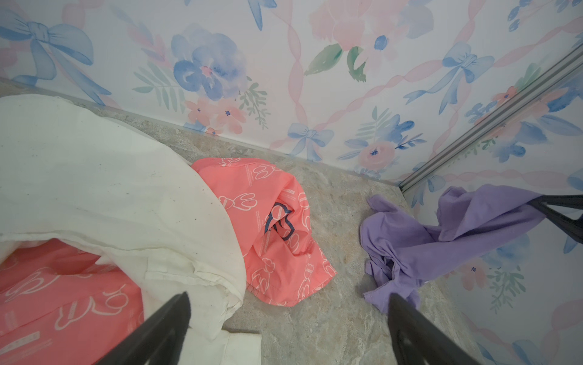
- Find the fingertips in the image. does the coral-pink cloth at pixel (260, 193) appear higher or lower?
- Higher
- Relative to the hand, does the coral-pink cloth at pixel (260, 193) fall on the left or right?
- Left
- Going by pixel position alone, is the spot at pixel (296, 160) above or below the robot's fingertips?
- Above
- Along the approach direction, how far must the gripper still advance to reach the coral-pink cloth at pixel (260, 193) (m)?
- 0.249 m
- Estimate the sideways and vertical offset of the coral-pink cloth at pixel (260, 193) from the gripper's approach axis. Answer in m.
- Left by 0.043 m, down by 0.079 m
